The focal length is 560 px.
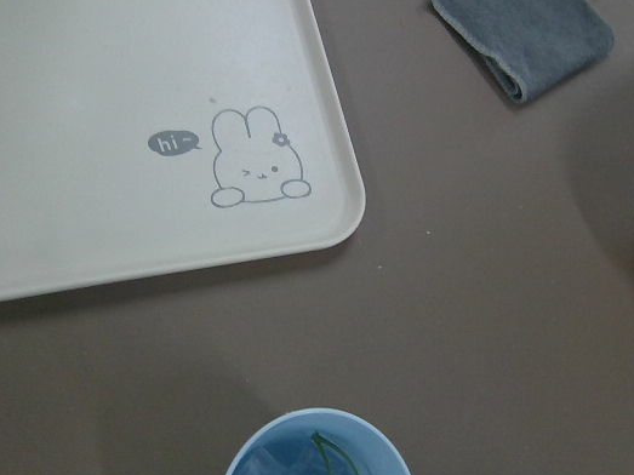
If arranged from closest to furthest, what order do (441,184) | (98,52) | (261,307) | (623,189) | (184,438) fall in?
(184,438), (261,307), (98,52), (441,184), (623,189)

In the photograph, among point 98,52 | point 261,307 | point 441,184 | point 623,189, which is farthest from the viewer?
point 623,189

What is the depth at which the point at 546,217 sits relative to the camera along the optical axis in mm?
381

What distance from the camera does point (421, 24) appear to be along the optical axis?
1.355ft

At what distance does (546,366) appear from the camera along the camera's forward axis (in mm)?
341

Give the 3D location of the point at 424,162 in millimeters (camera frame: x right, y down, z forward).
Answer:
(71, -49, 371)

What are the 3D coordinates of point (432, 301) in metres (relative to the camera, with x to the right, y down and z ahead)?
(0.069, 0.038, 0.338)

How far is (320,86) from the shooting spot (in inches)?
14.48

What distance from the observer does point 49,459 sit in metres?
0.261

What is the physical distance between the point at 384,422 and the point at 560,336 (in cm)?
13.1

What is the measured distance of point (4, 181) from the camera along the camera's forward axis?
0.298m

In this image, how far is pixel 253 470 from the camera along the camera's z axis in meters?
0.273

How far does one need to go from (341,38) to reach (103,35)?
15.4 centimetres

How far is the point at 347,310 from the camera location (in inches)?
12.68

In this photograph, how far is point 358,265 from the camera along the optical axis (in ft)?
1.093

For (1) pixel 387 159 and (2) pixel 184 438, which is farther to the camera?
(1) pixel 387 159

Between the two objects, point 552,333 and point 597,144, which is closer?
point 552,333

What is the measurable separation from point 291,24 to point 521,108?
0.177 m

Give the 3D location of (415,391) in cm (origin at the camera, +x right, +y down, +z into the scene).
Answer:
(5.5, 8.7, 31.5)

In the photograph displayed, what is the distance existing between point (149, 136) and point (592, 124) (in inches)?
12.63

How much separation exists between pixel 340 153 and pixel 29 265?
18.5cm

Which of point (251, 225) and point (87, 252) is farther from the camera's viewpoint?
point (251, 225)

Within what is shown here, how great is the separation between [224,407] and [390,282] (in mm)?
118
